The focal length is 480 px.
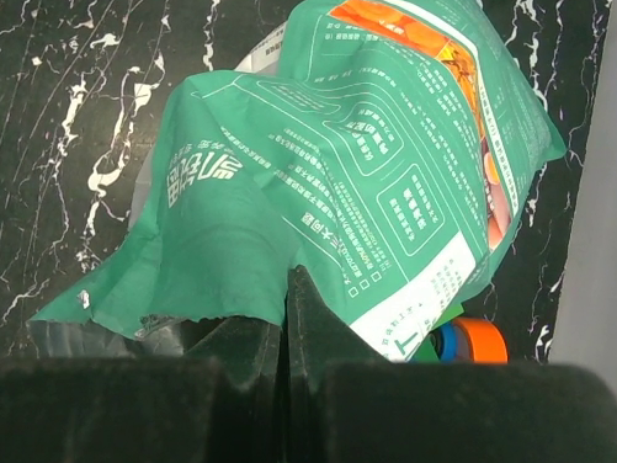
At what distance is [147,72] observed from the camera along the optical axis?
1.226 feet

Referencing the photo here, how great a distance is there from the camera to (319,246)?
0.503 feet

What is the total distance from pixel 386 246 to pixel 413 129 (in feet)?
0.16

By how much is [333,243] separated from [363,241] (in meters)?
0.02

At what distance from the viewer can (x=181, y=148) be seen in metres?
0.16

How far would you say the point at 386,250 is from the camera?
0.17 meters

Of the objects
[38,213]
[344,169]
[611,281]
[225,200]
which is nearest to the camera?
[225,200]

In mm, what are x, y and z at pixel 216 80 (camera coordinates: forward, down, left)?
(179, -57, 35)

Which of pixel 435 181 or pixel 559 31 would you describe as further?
pixel 559 31

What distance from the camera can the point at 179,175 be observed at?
15.2cm

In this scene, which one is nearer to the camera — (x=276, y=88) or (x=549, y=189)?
(x=276, y=88)

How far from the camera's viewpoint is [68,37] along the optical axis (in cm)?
35.7

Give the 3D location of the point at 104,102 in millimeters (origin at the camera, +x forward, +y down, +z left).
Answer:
(366, -100, 159)

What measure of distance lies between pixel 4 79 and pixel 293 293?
34.5 cm

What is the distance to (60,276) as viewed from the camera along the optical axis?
360 mm

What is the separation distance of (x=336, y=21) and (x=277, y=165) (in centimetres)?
9.0

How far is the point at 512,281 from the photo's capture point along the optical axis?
468 mm

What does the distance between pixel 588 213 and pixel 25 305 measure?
20.21 inches

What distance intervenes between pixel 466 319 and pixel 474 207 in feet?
0.81

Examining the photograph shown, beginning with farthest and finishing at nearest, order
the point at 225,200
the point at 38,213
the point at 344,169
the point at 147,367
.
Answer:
the point at 38,213 > the point at 344,169 > the point at 225,200 > the point at 147,367

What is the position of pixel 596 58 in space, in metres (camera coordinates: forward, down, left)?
(0.491, -0.176, -0.294)

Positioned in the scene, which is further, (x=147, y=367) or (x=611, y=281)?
(x=611, y=281)

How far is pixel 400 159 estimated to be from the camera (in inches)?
7.21
